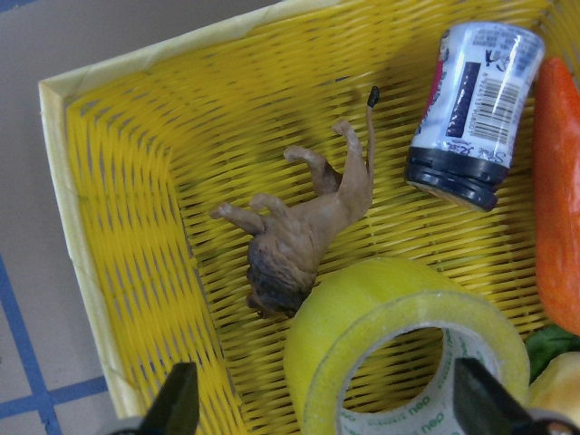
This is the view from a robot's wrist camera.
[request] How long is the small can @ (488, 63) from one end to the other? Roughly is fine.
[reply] Approximately 3 inches
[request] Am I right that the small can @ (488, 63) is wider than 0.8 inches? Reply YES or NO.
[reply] YES
